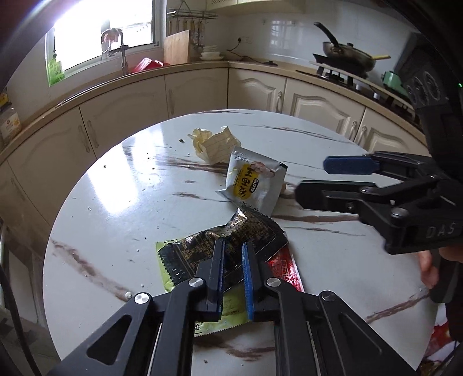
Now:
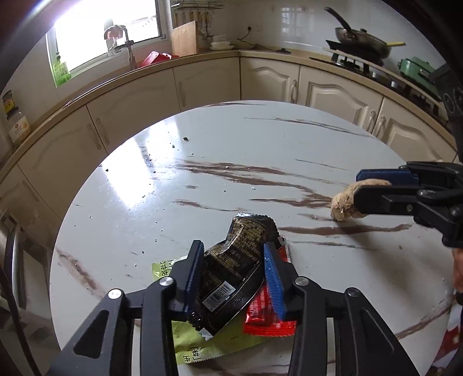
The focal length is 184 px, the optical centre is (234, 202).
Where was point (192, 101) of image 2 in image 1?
[180, 109]
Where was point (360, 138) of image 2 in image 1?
[341, 144]
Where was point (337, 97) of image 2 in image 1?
[321, 108]
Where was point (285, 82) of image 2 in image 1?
[271, 94]
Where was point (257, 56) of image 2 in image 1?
[245, 68]
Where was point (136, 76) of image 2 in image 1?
[128, 81]
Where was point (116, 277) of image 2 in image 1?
[117, 263]
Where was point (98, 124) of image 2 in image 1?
[89, 127]
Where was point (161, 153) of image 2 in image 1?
[158, 152]
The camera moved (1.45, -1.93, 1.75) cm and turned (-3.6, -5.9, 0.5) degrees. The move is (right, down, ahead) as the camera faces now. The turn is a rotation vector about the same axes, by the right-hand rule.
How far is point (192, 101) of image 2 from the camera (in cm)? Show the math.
Match in image 1: (180, 109)
Lens distortion: too large to triangulate
Depth by eye ≈ 80.7 cm
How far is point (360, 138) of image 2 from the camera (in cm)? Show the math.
Match in image 1: (341, 144)
Lens distortion: too large to triangulate
Depth by eye ≈ 25.2 cm
